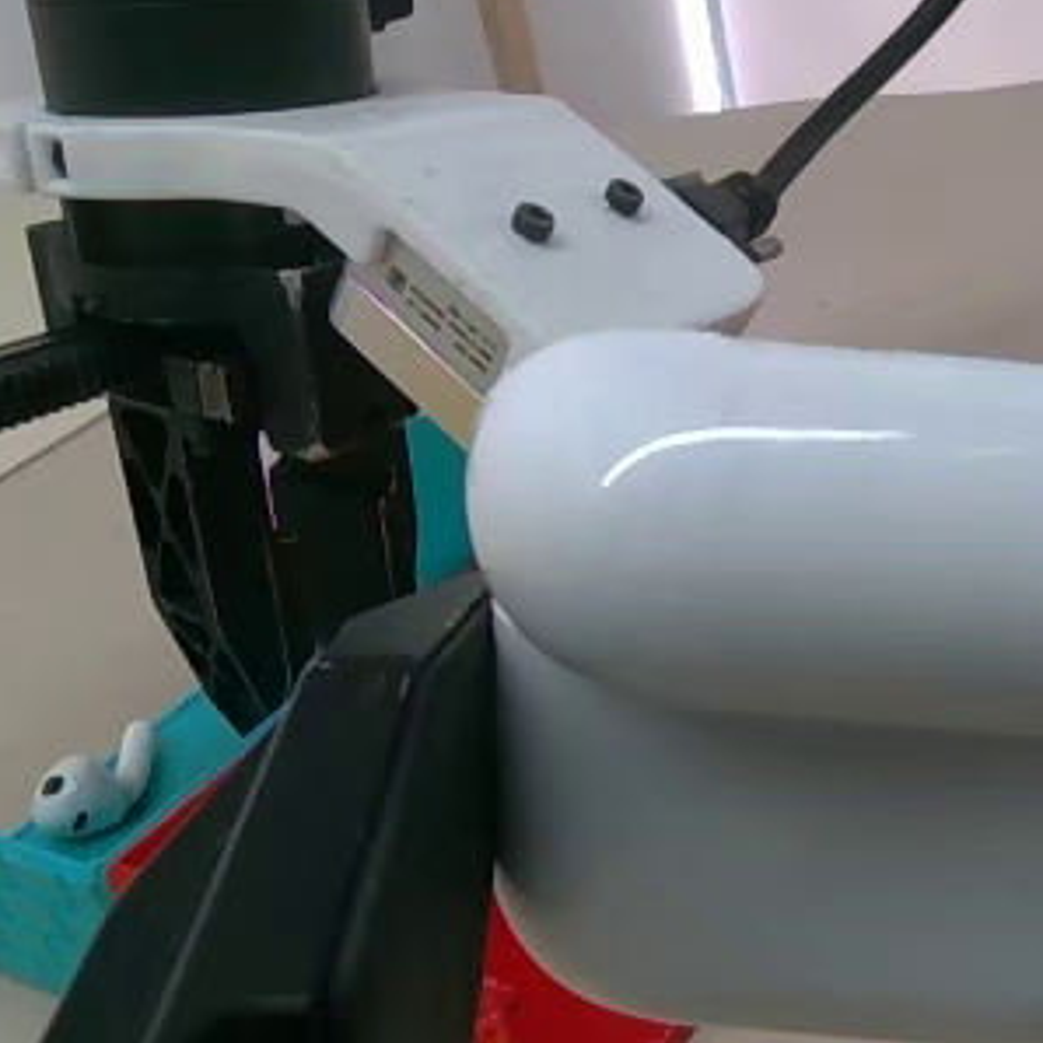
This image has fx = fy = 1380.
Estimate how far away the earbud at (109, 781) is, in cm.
23.3
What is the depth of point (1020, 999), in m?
0.09
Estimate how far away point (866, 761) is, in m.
0.09
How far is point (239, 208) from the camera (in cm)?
18.3
